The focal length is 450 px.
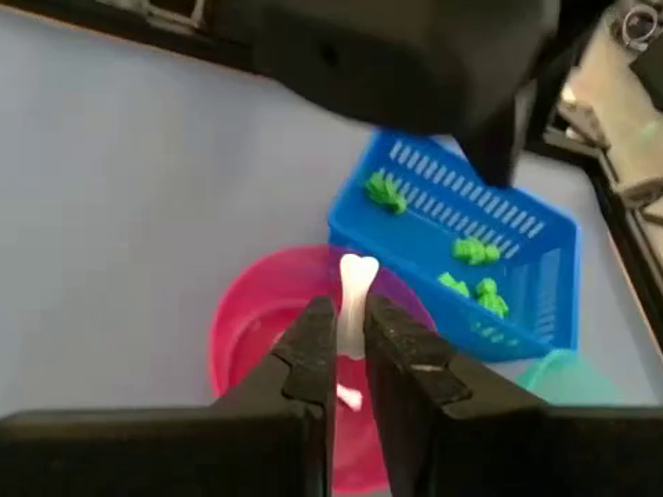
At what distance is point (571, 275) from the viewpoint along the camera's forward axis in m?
0.28

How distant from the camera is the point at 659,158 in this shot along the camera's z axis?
2.33 meters

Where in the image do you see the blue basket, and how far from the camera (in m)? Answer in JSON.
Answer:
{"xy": [470, 256], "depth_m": 0.327}

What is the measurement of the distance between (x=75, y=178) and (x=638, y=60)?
12.046 ft

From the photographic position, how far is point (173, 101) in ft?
1.08

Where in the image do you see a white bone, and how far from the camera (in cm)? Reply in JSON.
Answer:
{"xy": [357, 282], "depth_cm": 11.0}

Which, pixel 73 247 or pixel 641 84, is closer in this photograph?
pixel 73 247

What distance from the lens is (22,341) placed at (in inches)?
8.19

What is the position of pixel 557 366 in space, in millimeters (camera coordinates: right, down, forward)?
(119, 62, 244)

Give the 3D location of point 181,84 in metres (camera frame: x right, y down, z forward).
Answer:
(-0.116, -0.127, 0.341)

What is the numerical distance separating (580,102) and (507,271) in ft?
0.88

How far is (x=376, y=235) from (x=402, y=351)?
0.24m

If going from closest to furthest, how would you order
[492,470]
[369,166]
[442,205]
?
[492,470], [369,166], [442,205]

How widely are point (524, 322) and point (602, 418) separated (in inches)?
10.77

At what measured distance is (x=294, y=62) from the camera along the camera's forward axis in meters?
0.12

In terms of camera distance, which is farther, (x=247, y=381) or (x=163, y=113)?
(x=163, y=113)

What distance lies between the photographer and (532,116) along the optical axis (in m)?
0.20

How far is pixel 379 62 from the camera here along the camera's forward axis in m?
0.10

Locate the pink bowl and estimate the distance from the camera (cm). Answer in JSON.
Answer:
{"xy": [257, 325], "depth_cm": 25.0}

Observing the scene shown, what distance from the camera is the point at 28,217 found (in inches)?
9.55
